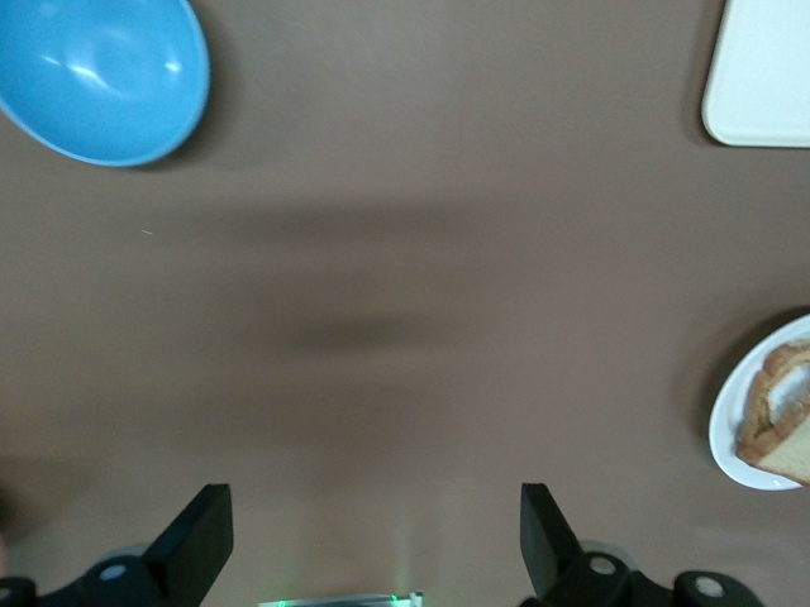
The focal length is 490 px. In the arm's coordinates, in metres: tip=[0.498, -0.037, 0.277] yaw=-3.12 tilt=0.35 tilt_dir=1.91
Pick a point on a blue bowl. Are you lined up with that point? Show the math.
Blue bowl: pixel (105, 79)
Where the gripper would land: (359, 248)
Offset right in the picture ≈ -0.171 m
Offset up in the picture ≈ 0.136 m
Picture right, in the arm's axes = (cos(yaw), sin(yaw)) = (cos(-3.12), sin(-3.12)) = (-1.000, -0.022)
Picture up, in the arm's axes = (-sin(yaw), cos(yaw)) = (0.022, -1.000)
Move = offset right × picture right + offset up × picture up = -0.171 × (-1.000, -0.022) + 0.136 × (0.022, -1.000) = (0.174, -0.132) m
Goal = tip + move = (0.498, -0.037) + (0.174, -0.132) = (0.672, -0.169) m
Length of the move = √(0.174² + (-0.132)²) = 0.218 m
Lined up (within 0.02 m)? 0.218 ≥ 0.02, so no
